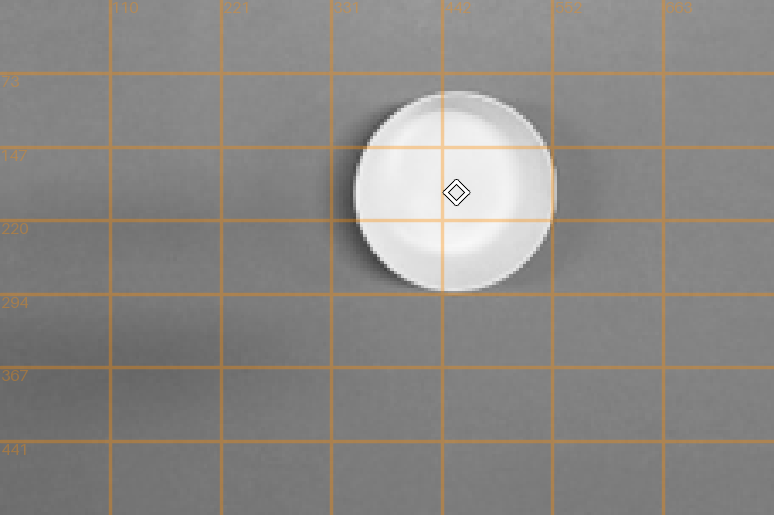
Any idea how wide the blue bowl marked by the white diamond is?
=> 12.4 cm
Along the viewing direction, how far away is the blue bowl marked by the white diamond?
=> 63.6 cm
